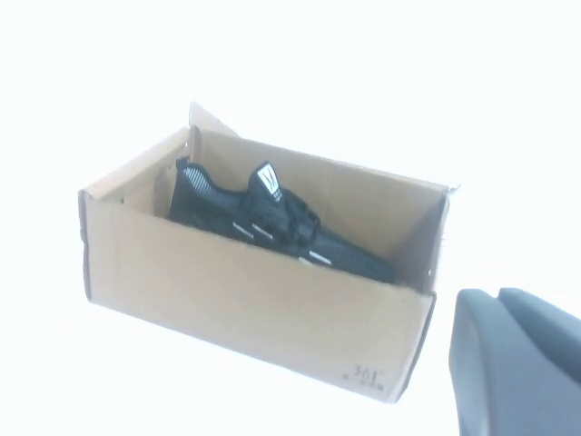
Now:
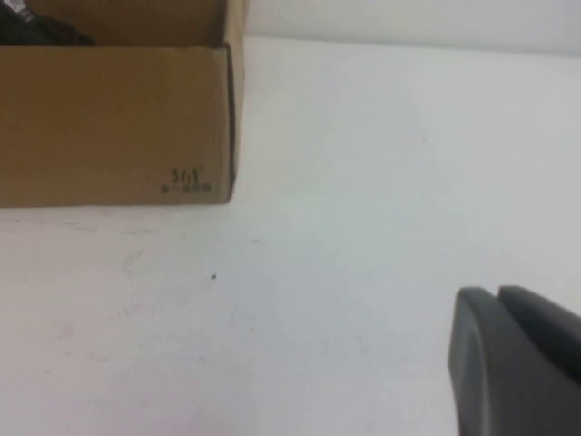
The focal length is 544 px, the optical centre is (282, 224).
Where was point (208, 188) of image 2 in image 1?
[381, 388]
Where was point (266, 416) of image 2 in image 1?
out of view
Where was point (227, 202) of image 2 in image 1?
[392, 403]
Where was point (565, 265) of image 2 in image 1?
out of view
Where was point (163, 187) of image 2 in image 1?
[345, 375]
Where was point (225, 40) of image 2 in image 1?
[433, 289]
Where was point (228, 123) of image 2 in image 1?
[416, 349]
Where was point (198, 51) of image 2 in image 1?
[410, 295]
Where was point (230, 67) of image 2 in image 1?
[431, 312]
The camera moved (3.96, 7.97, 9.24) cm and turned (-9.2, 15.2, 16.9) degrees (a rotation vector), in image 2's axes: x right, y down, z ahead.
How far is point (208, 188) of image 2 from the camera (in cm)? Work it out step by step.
In image 1: (381, 388)
Lens distortion: small
With the camera's turn undone = (381, 388) rotated by (9.2, -15.2, -16.9) degrees = (265, 282)
Parallax in y = 282 - 188 = 94 px
Pixels from centre = 282 - 224 = 58 px
Depth = (focal length · move down - pixels from centre · move ahead) / parallax = (544 · 7.97 - 58 · 9.24) / 94 = (4335.68 - 535.92) / 94 = 3799.76 / 94 = 40.4 cm
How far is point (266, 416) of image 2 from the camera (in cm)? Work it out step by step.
In image 1: out of view, so can't triangulate
Estimated depth ≈ 27.6 cm
